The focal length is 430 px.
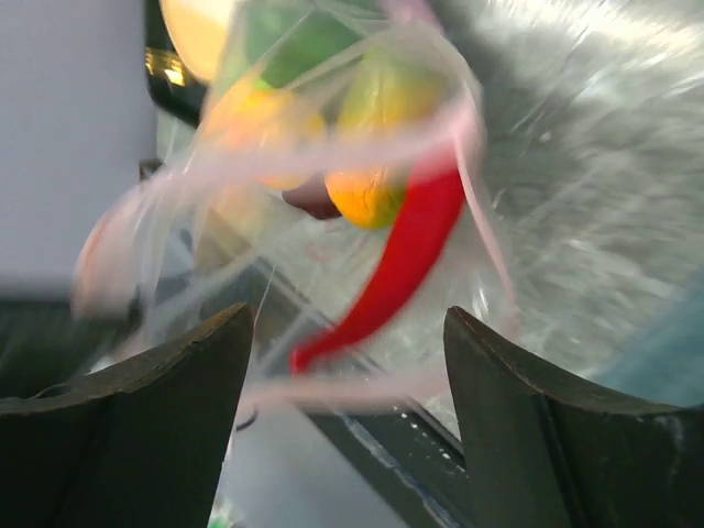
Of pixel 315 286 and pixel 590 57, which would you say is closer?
pixel 590 57

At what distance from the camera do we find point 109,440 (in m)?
0.067

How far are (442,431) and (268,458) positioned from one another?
334 mm

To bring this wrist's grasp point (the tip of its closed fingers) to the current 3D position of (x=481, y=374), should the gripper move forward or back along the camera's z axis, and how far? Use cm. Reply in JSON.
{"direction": "back", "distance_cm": 4.7}

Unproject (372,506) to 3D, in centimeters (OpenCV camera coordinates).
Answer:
(1.3, 27.4, 48.0)

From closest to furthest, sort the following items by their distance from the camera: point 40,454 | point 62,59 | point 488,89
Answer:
point 40,454
point 488,89
point 62,59

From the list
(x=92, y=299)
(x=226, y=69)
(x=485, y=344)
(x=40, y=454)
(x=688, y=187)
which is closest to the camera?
(x=40, y=454)

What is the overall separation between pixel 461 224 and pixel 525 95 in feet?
0.326

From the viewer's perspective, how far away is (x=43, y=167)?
0.572 meters

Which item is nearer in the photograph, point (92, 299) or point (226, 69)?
point (92, 299)

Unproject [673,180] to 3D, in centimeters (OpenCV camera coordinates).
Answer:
(17.1, -4.4, 23.4)

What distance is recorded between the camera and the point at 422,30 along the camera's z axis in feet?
0.985

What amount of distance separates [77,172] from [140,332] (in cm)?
58.5

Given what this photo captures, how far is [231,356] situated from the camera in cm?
12.6

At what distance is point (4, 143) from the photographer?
0.528 m

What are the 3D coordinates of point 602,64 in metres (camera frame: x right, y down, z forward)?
(0.137, -0.112, 0.243)

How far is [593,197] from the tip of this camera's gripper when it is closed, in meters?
0.195

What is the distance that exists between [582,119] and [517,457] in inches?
9.40

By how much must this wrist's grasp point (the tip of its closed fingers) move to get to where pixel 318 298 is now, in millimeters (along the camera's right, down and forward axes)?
(-39, 21, 312)

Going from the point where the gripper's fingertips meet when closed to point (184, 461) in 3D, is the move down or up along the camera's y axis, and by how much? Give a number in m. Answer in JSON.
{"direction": "down", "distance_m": 0.026}

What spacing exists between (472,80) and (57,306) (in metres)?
0.272

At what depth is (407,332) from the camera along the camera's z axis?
390 mm

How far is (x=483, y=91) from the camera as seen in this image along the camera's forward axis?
0.292 meters

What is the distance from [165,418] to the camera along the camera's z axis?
0.282ft

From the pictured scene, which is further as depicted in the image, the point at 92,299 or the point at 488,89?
the point at 488,89

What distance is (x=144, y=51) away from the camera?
536mm

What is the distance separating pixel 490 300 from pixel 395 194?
12.6 cm
